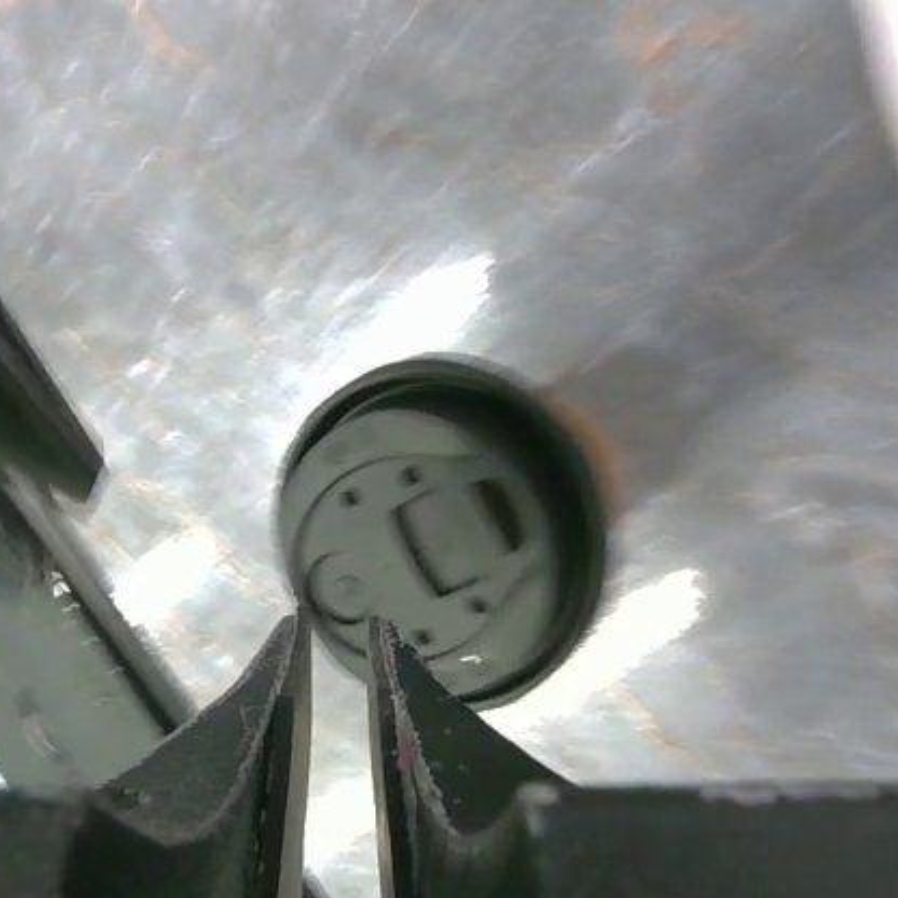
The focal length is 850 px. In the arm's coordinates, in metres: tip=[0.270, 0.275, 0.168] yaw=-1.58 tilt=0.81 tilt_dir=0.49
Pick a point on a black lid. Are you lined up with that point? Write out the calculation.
Black lid: pixel (437, 506)
Going straight down, the gripper lands at: (447, 570)
Offset right in the image ~ -0.003 m
Offset up in the image ~ 0.015 m
Image right, in the arm's axes = (cos(yaw), sin(yaw)) = (cos(-1.58), sin(-1.58)) = (-0.009, -1.000)
Image up, in the arm's axes = (-sin(yaw), cos(yaw)) = (1.000, -0.009)
Move = offset right * image right + offset up * image up = -0.003 * (-0.009, -1.000) + 0.015 * (1.000, -0.009) = (0.015, 0.003) m
Goal = tip + move = (0.270, 0.275) + (0.015, 0.003) = (0.285, 0.278) m
Length of the move = sqrt(0.015**2 + 0.003**2) = 0.015 m
Lined up (within 0.02 m)? 0.015 < 0.02, so yes
